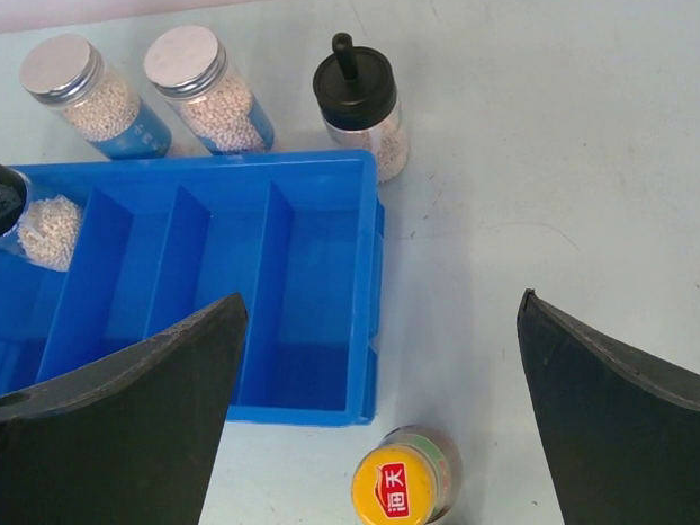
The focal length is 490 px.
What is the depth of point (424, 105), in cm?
47.4
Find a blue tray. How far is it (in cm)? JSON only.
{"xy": [77, 316], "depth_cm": 40.0}
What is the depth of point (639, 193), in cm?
41.0
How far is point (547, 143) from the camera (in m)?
0.440
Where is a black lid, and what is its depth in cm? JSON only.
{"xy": [355, 88], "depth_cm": 35.6}
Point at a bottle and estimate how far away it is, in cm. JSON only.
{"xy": [193, 73], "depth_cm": 33.2}
